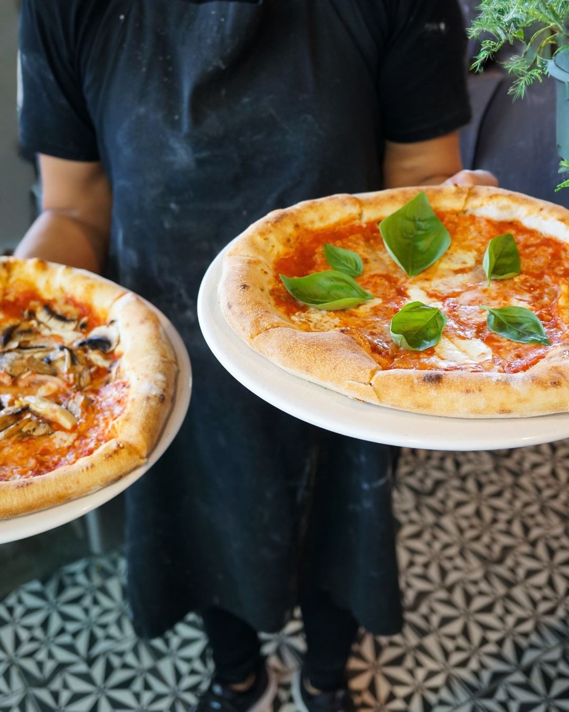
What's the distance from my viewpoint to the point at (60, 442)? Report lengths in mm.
722
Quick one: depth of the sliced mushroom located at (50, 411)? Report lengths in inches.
29.0
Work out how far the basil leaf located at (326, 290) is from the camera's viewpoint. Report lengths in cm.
71.9
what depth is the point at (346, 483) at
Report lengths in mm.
946
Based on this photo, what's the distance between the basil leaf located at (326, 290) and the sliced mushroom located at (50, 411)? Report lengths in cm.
21.7
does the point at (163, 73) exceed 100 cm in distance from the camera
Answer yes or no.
no
